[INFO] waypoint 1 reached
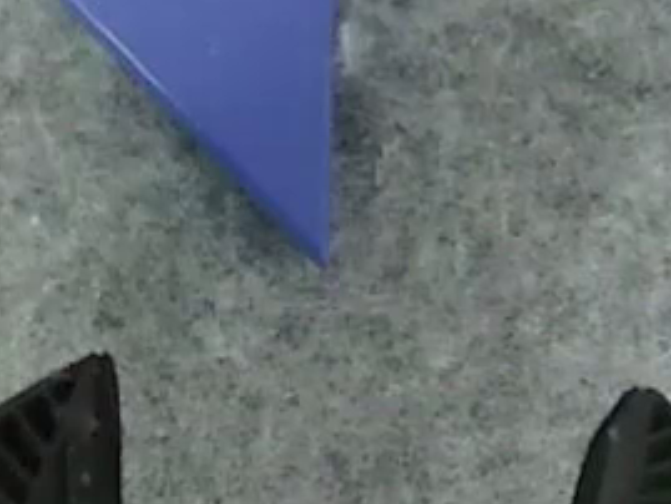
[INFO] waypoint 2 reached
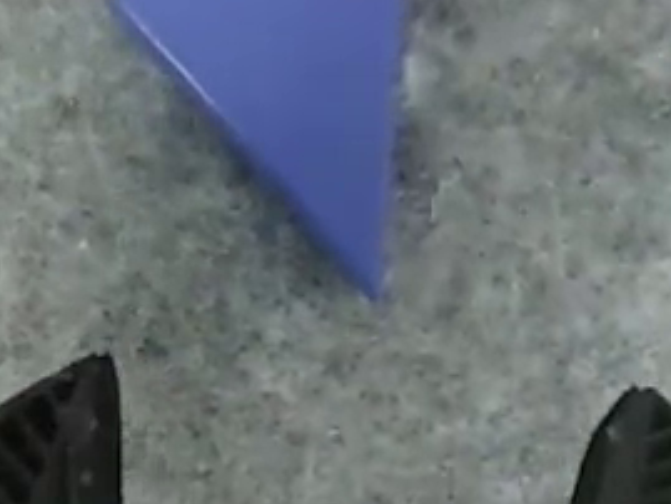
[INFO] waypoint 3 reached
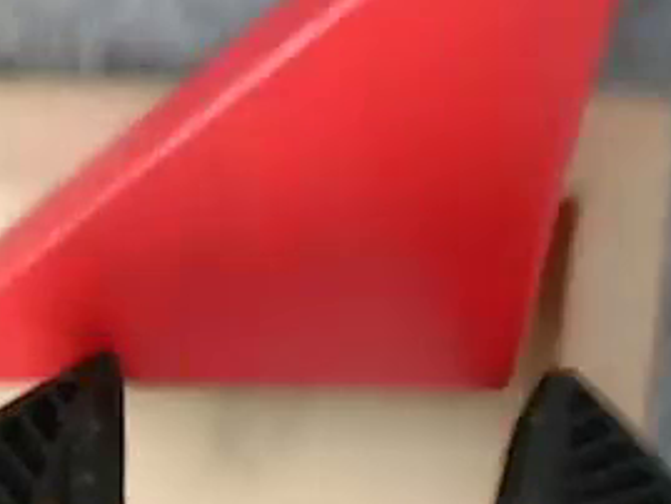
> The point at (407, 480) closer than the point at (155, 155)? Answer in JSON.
{"answer": false}
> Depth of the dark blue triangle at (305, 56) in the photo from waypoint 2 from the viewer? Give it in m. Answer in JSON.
{"answer_m": 0.131}
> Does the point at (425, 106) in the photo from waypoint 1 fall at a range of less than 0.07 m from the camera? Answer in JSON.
{"answer": false}
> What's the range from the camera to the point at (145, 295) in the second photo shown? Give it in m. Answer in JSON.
{"answer_m": 0.139}
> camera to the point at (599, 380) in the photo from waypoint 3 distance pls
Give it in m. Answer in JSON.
{"answer_m": 0.130}
